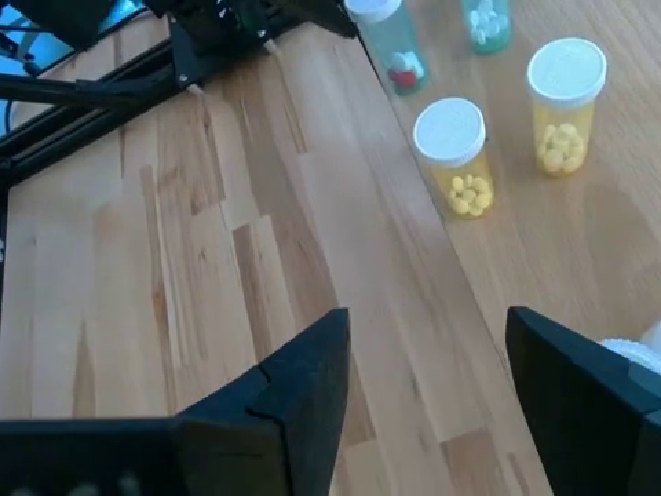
> How far do the fingertips need to slide left or right to match up with the white cap at (566, 75)?
A) 50 millimetres right B) 50 millimetres left
A) 50 millimetres right
> How should I move, left or right, to get my gripper in line with the yellow medicine bottle at (449, 123)?
A) left B) right
B) right
> Along the tool's pointing axis, how far past the tip is the white cap at (566, 75)?
A) 72 millimetres B) 45 millimetres C) 29 millimetres D) 18 millimetres
A) 72 millimetres
> Estimate the vertical offset, in the tool frame, from the end-effector axis to the yellow medicine bottle at (449, 123).
A) 41 millimetres down B) 41 millimetres up
B) 41 millimetres up
> Would the gripper still be short of the yellow medicine bottle at (449, 123) after advancing 30 millimetres in the direction it points?
A) No B) Yes
B) Yes
